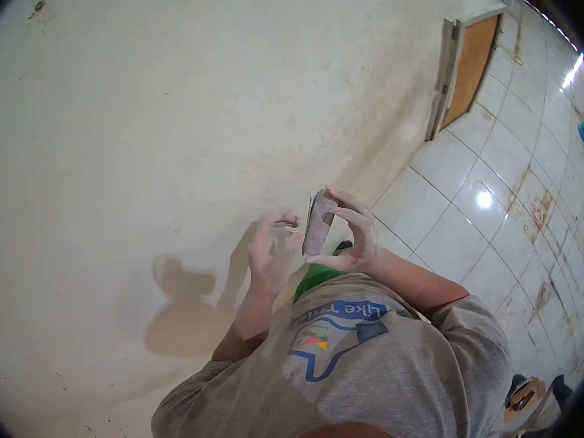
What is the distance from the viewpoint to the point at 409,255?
3.809ft

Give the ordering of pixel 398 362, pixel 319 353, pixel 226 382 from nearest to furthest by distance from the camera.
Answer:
pixel 398 362 < pixel 226 382 < pixel 319 353

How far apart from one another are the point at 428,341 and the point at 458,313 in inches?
3.56

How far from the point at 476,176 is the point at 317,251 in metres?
1.281

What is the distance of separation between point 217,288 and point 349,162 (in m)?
0.451

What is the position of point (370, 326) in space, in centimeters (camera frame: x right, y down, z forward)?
(12.8, 17.2, 31.8)

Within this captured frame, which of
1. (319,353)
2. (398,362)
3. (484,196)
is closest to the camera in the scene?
(398,362)

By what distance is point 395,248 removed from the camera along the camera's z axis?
1.209 metres

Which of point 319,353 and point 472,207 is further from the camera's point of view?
point 472,207

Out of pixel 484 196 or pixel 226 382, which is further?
pixel 484 196

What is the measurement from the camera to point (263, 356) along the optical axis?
0.276 m

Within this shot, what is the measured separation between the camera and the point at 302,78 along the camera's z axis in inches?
9.60

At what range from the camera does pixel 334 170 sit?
0.511 m

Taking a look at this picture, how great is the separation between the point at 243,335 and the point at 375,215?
3.632 ft

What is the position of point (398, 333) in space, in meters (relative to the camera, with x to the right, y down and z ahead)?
(0.146, 0.154, 0.252)

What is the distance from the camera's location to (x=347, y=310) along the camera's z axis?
0.366 metres

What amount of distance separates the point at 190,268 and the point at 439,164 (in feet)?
4.398

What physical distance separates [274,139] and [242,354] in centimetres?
36.7

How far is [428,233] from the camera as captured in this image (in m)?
1.134

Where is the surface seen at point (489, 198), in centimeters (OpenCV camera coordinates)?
(121.4, -11.8, 96.4)

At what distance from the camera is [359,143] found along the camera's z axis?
0.513m

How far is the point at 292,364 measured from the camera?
0.241 metres
